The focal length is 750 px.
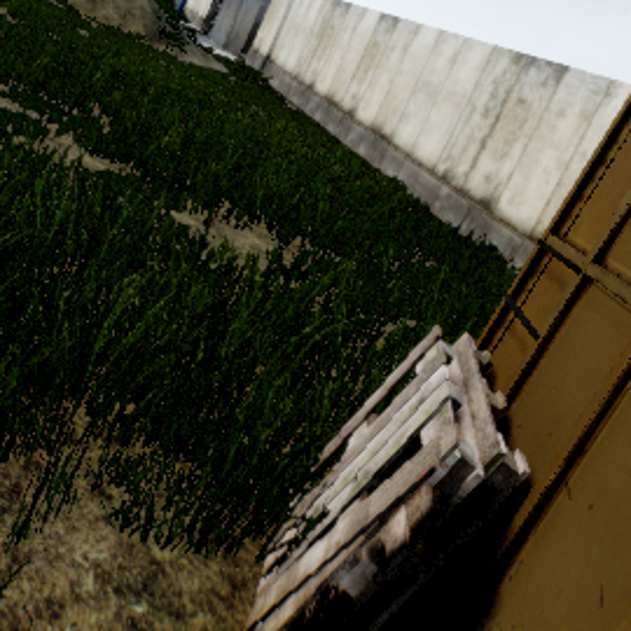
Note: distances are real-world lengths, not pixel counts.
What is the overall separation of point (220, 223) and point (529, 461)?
607 cm

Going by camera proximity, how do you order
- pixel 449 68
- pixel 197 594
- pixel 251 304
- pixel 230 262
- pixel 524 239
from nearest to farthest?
pixel 197 594
pixel 251 304
pixel 230 262
pixel 524 239
pixel 449 68

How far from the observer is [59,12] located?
56.1ft

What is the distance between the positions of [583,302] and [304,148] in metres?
11.3

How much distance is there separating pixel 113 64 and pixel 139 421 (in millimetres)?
11323

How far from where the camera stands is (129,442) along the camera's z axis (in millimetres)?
4177

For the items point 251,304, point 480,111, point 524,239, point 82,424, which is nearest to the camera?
point 82,424

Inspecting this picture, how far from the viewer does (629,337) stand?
9.63 ft

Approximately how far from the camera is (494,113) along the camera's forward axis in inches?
567

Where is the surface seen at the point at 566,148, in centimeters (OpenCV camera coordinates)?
(424, -287, 1243)

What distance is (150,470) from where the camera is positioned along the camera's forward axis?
3993mm

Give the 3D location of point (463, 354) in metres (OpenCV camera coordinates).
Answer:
(0.78, 0.17, 4.03)

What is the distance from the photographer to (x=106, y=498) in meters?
3.81

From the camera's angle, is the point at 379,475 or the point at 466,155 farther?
the point at 466,155

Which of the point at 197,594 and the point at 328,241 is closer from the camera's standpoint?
the point at 197,594

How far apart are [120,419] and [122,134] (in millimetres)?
5739

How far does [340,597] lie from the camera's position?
3.38 metres

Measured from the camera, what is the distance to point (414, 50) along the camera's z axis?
17752mm

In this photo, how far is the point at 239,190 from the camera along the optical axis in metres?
8.90

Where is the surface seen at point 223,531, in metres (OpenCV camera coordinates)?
(-0.46, 1.02, 3.89)

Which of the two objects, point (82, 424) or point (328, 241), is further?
point (328, 241)

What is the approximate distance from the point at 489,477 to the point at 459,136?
519 inches

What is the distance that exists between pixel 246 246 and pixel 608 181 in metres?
5.00
